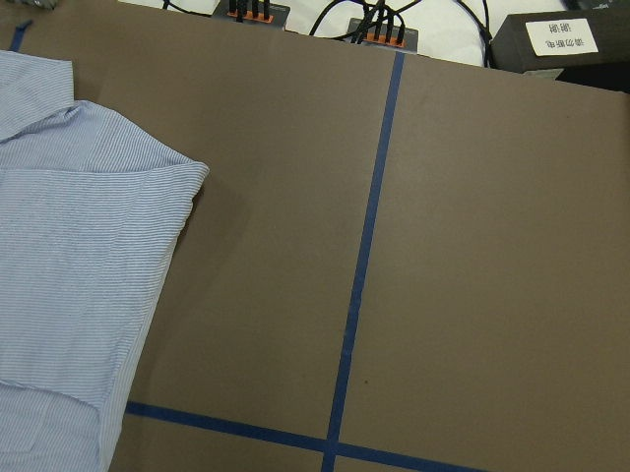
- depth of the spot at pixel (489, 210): 45 centimeters
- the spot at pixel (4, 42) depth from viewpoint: 48 centimeters
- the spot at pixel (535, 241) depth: 44 centimeters
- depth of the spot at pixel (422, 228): 44 centimeters
